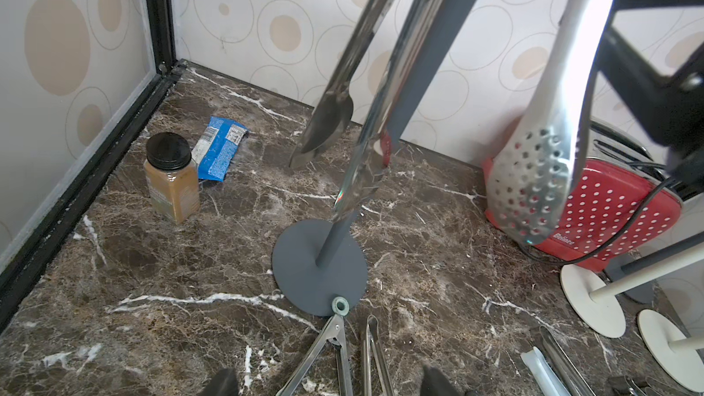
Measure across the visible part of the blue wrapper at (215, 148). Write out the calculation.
Real span: about 5.6 cm
Edges: (198, 140), (232, 157)
Span in pixels = sqrt((232 - 198)^2 + (157 - 140)^2) = 38 px
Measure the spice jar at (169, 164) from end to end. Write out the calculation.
Real span: about 10.7 cm
Edges: (164, 132), (180, 222)
Span in pixels = sqrt((180 - 164)^2 + (222 - 132)^2) = 91 px
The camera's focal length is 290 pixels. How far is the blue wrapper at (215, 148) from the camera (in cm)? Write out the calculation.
Distance = focal length * real span / span in pixels = 290 * 5.6 / 38 = 42.7 cm
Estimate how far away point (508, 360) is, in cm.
43.5
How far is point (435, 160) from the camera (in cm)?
65.3
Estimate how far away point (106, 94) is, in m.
0.457
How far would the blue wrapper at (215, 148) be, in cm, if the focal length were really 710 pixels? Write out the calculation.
Distance = focal length * real span / span in pixels = 710 * 5.6 / 38 = 104.6 cm
